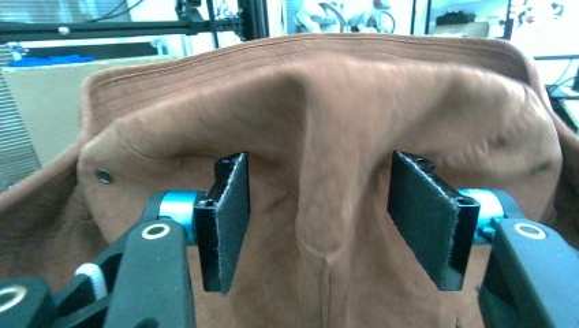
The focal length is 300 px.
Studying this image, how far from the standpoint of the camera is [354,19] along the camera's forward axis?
2.676 m

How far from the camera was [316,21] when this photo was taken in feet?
8.012

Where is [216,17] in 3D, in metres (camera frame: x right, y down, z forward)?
(-0.246, -0.494, 0.997)

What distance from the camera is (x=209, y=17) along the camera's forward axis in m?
0.970

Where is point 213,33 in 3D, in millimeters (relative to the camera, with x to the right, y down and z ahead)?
(-251, -432, 983)

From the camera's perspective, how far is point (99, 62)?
1.411 m

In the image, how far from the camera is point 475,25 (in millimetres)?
2391

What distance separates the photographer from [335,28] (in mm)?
2567

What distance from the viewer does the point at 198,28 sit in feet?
3.131

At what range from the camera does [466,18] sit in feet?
8.070

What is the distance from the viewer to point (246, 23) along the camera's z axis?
3.593 ft
